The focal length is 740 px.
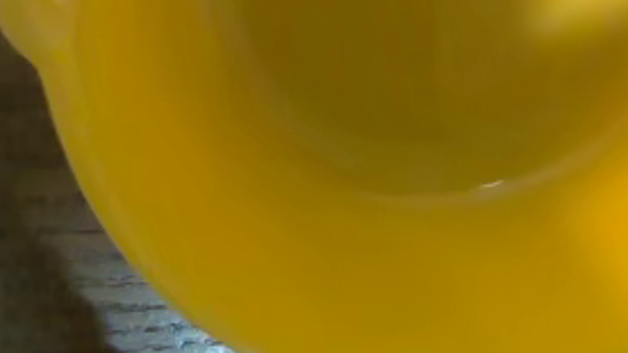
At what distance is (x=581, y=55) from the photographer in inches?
3.01

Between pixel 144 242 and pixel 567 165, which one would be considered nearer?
pixel 144 242

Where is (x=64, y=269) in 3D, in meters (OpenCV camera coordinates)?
(-0.027, 0.010, 0.082)

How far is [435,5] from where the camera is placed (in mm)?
75

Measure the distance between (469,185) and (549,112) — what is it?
11 mm

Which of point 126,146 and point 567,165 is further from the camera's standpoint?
point 567,165

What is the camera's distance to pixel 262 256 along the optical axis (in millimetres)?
65

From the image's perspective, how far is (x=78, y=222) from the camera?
81 millimetres

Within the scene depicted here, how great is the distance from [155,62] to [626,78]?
0.155 feet

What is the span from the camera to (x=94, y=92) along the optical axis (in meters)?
0.06

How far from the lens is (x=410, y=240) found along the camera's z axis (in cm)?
7.4

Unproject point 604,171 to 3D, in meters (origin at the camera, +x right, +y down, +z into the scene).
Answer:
(0.030, 0.000, 0.075)

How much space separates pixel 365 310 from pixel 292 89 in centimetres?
2.3

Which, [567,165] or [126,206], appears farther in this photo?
[567,165]

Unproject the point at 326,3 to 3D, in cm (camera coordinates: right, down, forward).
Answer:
(0.1, -1.7, 7.3)

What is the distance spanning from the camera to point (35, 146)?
77 millimetres

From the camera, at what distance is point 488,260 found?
72 mm

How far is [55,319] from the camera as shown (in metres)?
0.08

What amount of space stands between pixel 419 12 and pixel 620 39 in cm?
2.1
